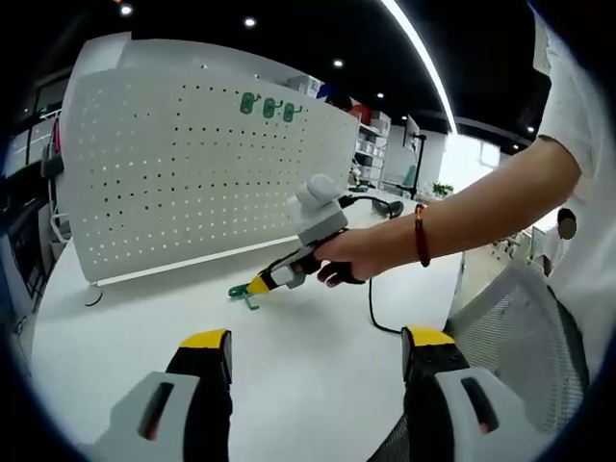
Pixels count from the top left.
The vector from the pegboard at pixel <192, 183> to the white table at pixel <308, 356> has a length of 13.0in.
Of the two, the green hook at pixel <243, 293> and pixel <410, 293>, the one nearest the camera is the green hook at pixel <243, 293>.
The distance separating the green hook at pixel <243, 293> and pixel <308, 366> is roughly 6.2in.
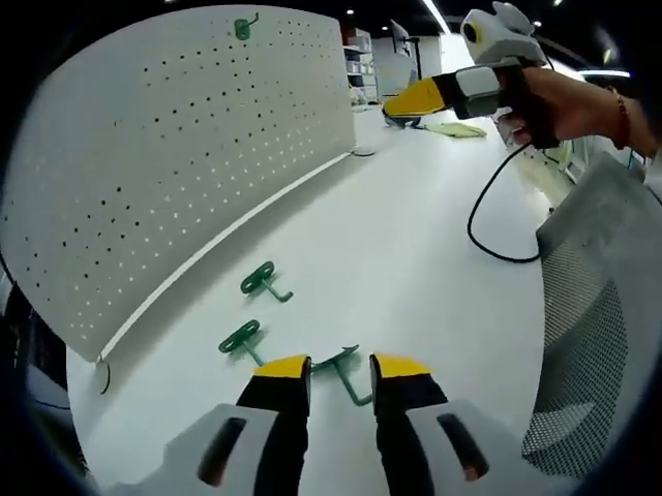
The vector from the yellow-green cloth at pixel <455, 130> to the white perforated mounting plate at pixel <176, 155> has a length of 33.8in.
Of the two, the yellow-green cloth at pixel <455, 130> and the white perforated mounting plate at pixel <176, 155>, the one nearest the camera is the white perforated mounting plate.
The distance separating the white table at pixel <414, 269> and pixel <428, 222> is roughly 3.4in.
